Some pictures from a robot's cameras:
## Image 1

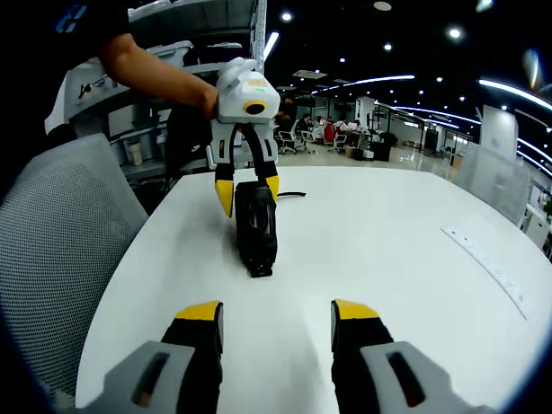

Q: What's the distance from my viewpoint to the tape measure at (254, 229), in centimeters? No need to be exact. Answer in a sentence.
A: From the viewpoint of this photo, the tape measure at (254, 229) is 20 cm away.
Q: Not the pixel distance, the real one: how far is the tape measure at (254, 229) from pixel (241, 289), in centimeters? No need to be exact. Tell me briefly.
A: Straight-line distance, the tape measure at (254, 229) to pixel (241, 289): 7 cm.
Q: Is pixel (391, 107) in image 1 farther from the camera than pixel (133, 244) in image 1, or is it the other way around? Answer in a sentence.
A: Looking at pixel (391, 107) in image 1 and pixel (133, 244) in image 1, the one further back is pixel (391, 107) in image 1.
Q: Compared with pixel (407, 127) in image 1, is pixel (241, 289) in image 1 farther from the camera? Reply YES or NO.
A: NO
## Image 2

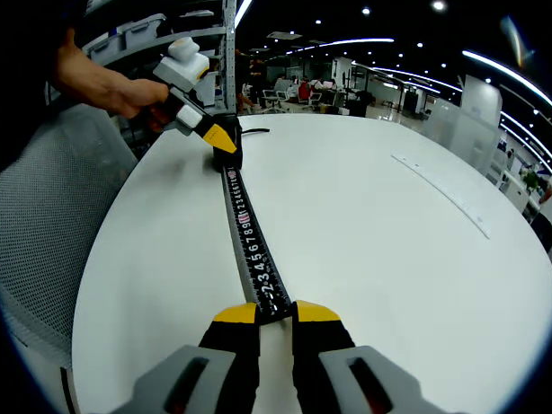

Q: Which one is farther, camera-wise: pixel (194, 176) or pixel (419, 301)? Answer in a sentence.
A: Between pixel (419, 301) and pixel (194, 176), the one that lies farther from the camera is pixel (194, 176).
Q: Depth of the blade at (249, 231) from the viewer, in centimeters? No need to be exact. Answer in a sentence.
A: The blade at (249, 231) is at a depth of 17 cm.
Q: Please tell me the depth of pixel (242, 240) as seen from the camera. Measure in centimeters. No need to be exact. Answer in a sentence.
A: The depth of pixel (242, 240) is 16 cm.
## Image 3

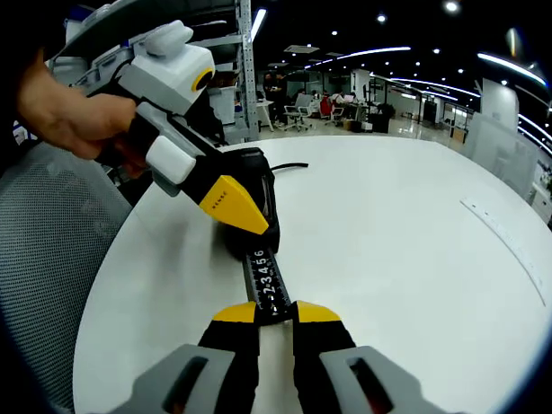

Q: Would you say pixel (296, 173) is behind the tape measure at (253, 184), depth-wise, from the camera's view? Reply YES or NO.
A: YES
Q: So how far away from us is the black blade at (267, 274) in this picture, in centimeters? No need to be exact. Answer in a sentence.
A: The camera's distance to the black blade at (267, 274) comes out to 14 cm.
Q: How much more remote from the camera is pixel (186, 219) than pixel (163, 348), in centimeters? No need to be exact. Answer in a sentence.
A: Along the viewing axis, pixel (186, 219) lies beyond pixel (163, 348) by 14 cm.
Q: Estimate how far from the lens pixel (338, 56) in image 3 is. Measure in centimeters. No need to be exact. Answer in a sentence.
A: The distance between the lens and pixel (338, 56) in image 3 is 426 cm.
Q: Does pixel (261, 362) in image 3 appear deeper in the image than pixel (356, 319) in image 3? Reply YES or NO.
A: NO
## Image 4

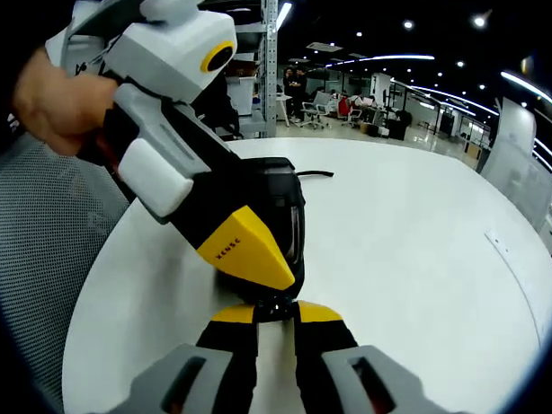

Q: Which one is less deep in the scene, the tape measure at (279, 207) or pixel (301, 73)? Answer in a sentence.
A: The tape measure at (279, 207) and pixel (301, 73) differ in depth, and the closer of them is the tape measure at (279, 207).
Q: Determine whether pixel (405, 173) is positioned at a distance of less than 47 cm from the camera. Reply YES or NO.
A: YES
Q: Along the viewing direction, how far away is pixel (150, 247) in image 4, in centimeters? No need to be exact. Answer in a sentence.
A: The camera is separated from pixel (150, 247) in image 4 by 17 cm.
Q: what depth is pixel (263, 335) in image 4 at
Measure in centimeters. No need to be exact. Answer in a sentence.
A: Measured from the camera, pixel (263, 335) in image 4 is 11 cm away.
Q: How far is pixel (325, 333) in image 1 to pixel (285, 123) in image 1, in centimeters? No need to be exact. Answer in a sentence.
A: From pixel (325, 333) in image 1 to pixel (285, 123) in image 1 it is 466 cm.
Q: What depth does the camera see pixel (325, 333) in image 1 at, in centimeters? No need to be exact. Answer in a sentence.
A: Measured from the camera, pixel (325, 333) in image 1 is 14 cm away.
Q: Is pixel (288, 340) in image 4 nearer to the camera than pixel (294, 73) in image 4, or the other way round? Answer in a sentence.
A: Between pixel (294, 73) in image 4 and pixel (288, 340) in image 4, the lens is nearest to pixel (288, 340) in image 4.
